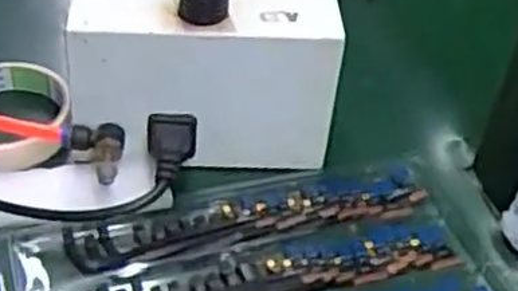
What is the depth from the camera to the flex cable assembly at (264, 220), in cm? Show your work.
Edge pixels: (63, 252), (413, 182)
Real size across the line of sight ≈ 20.5 cm
Apparent size = √((413 − 63)² + (252 − 182)²) = 357 px
Focal length ≈ 830 px
Depth = focal length × real size / apparent size = 830 × 20.5 / 357 = 47.7 cm
